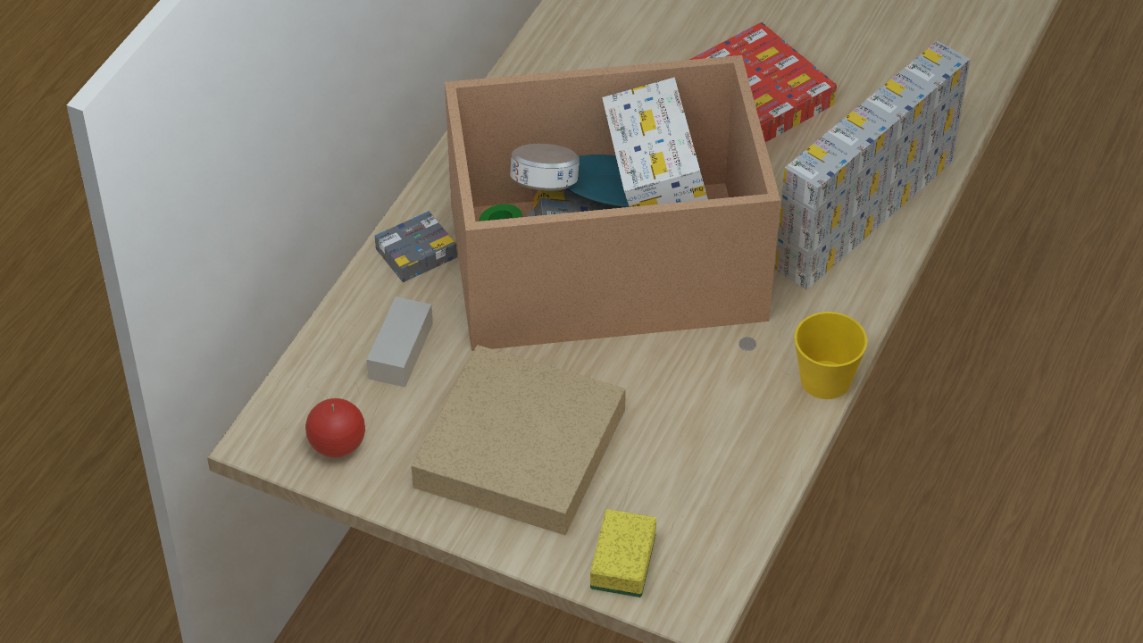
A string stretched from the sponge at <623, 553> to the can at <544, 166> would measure 0.50 m.
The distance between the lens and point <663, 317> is 3.00 m.
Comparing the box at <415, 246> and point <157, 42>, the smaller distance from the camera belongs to point <157, 42>.
